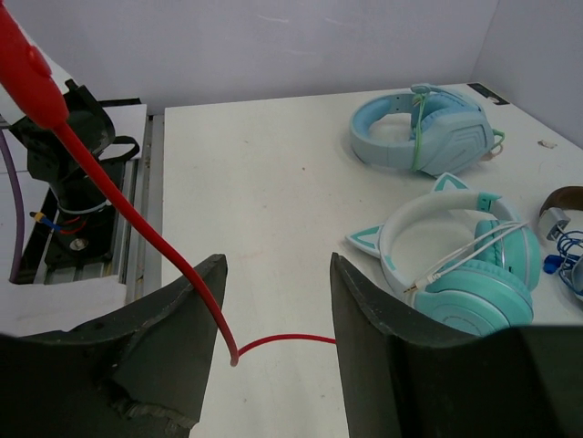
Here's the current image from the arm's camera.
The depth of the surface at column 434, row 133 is 483 millimeters.
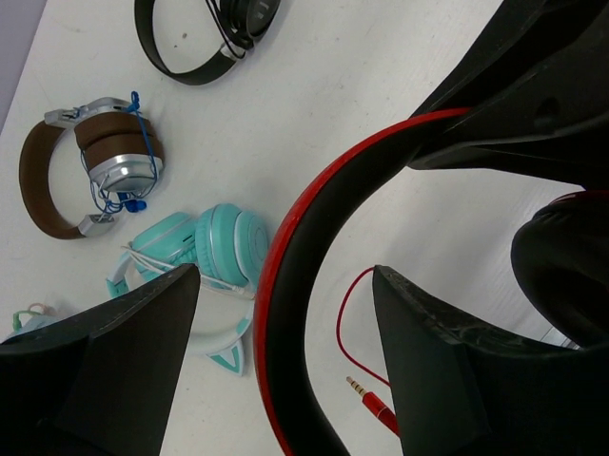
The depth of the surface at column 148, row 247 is 371 millimeters.
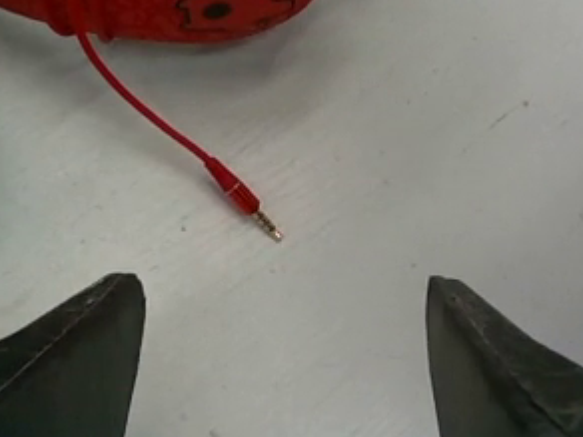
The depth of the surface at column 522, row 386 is 90 millimeters.
